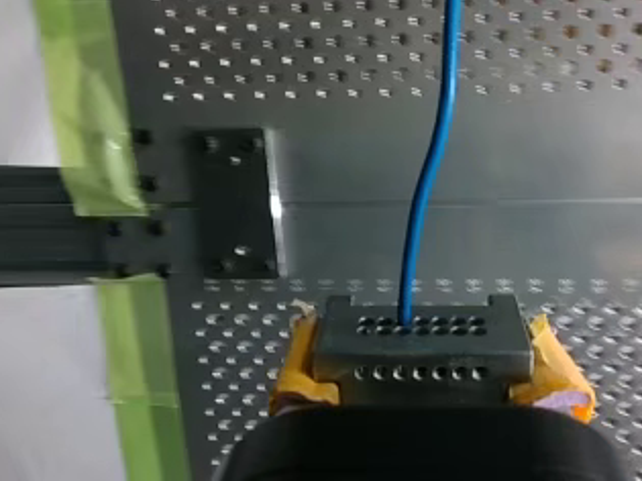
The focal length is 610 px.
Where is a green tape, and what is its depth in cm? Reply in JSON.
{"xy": [135, 323], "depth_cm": 43.5}
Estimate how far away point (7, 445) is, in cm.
47.2
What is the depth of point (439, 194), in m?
0.393
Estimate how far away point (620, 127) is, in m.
0.373
